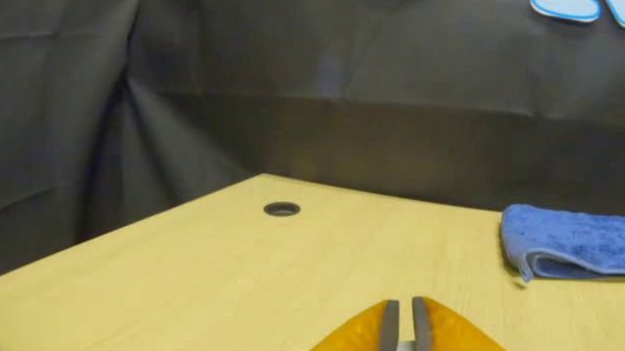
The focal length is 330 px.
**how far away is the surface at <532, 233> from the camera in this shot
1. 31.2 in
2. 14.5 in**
2

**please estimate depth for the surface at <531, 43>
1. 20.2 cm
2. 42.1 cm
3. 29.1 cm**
2

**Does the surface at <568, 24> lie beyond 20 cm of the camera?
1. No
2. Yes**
2

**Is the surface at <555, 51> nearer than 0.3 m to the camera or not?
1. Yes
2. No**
2

